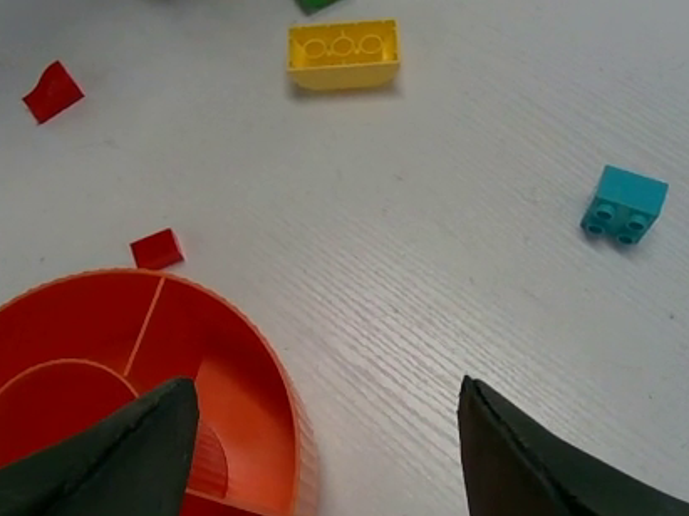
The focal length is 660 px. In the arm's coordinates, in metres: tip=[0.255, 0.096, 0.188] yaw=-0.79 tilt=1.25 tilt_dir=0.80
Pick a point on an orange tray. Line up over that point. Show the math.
Orange tray: at (82, 344)
Going straight down, the gripper lands at: (362, 487)
Gap right in the picture ≈ -0.118 m
Gap up in the picture ≈ 0.053 m
Picture right, in the arm's axes = (cos(yaw), sin(yaw)) = (cos(-0.79), sin(-0.79)) = (0.704, -0.710)
Picture up, in the arm's axes = (-sin(yaw), cos(yaw)) = (0.710, 0.704)
Move = gap right × picture right + gap up × picture up = -0.118 × (0.704, -0.710) + 0.053 × (0.710, 0.704) = (-0.045, 0.121) m
New position = tip + move = (0.255, 0.096) + (-0.045, 0.121) = (0.210, 0.217) m
Distance to move = √((-0.045)² + 0.121²) = 0.129 m
Lined up before the move (within 0.02 m)? 0.129 ≥ 0.02, so no
